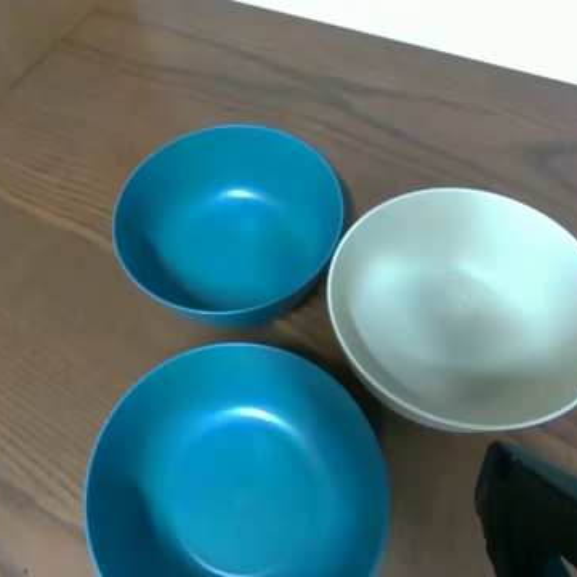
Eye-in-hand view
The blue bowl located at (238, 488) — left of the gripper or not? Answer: no
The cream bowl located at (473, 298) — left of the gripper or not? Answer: no
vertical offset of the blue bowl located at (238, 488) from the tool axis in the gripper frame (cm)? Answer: Shift 20 cm down to line up.
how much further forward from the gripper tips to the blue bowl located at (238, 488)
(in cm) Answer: The blue bowl located at (238, 488): 18 cm.
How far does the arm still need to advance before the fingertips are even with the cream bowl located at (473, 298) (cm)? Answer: Roughly 27 cm.
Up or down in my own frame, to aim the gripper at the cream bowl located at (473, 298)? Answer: Move down.
